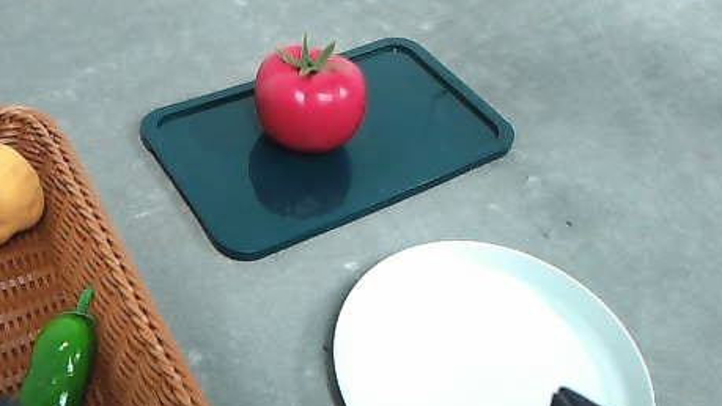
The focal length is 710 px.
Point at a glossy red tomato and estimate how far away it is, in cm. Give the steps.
Pixel: (310, 101)
Edge pixels: (255, 95), (365, 95)
Span in pixels = 365 − 255 = 110 px
True span ≈ 8.0 cm
Distance from the camera = focal length × true span / span in pixels = 710 × 8.0 / 110 = 51.6 cm
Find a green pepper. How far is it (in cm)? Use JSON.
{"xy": [51, 397], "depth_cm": 36.2}
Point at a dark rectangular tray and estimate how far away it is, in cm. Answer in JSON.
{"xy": [257, 195], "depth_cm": 51.4}
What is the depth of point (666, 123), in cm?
61.5
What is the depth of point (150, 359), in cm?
36.2
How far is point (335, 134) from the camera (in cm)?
52.2
